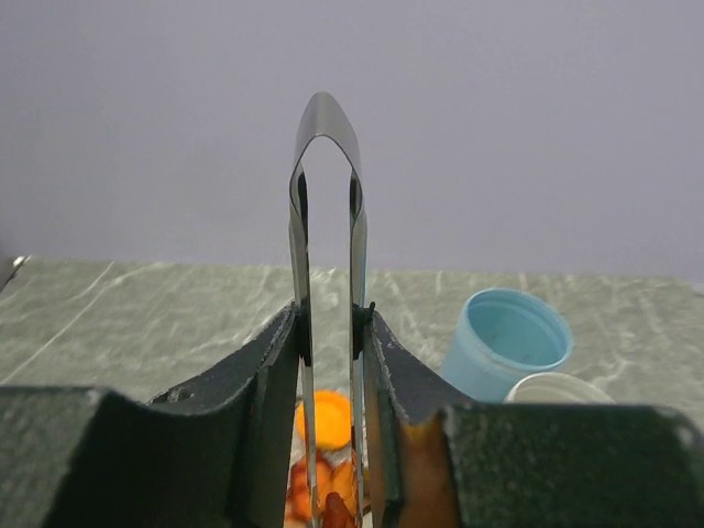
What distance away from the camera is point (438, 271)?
2.363 ft

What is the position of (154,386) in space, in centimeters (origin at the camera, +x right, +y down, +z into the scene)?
(-22.2, 13.6, 48.6)

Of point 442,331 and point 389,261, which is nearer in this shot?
point 442,331

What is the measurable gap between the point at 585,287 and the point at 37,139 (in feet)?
2.777

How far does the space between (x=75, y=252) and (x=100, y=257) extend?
35 mm

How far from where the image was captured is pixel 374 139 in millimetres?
580

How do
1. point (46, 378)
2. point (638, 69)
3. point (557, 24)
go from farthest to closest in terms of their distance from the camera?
1. point (638, 69)
2. point (557, 24)
3. point (46, 378)

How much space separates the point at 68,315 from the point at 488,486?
0.639m

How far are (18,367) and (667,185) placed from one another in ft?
3.042

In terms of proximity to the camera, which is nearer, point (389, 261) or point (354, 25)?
point (354, 25)

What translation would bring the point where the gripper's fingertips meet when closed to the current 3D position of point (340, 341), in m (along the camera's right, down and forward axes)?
(-0.007, 0.082, 0.424)

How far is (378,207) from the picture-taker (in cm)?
64.4

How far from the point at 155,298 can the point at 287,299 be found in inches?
7.10

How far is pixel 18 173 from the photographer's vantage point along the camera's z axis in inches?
21.90

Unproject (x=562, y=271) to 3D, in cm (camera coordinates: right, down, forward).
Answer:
(37.6, 0.8, 75.9)

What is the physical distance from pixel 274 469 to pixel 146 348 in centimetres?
49.1

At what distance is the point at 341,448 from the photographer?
0.435 meters

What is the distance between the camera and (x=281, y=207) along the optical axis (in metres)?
0.626

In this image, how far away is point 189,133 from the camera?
0.551 metres

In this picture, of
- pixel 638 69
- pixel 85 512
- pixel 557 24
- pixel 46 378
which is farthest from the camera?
pixel 638 69

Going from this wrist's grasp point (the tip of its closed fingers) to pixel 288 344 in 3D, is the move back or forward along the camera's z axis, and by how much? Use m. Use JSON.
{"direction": "back", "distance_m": 0.037}

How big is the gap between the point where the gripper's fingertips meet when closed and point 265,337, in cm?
4.0

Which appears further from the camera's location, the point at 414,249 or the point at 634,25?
the point at 414,249

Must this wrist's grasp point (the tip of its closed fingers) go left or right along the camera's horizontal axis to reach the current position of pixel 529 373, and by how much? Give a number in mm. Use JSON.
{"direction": "right", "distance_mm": 164}

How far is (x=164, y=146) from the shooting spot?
0.557 meters

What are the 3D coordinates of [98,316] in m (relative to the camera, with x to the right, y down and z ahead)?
(-0.326, 0.064, 0.553)

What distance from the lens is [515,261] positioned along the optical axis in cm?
73.3
